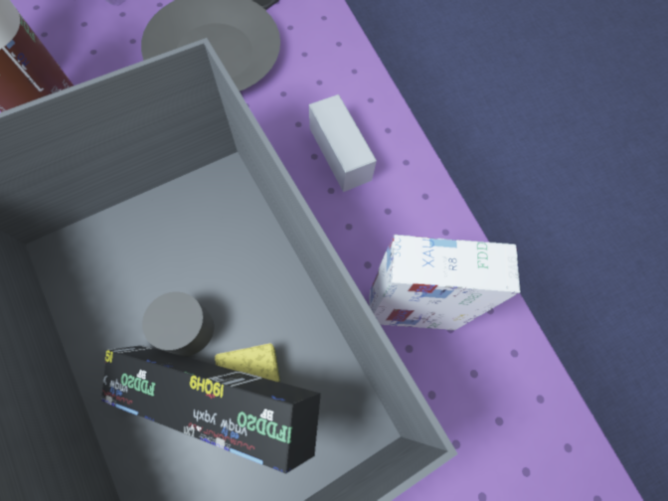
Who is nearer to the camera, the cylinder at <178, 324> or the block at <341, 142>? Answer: the cylinder
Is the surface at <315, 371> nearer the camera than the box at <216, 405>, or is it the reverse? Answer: the box at <216, 405>
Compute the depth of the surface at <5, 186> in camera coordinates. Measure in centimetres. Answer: 40.1 centimeters
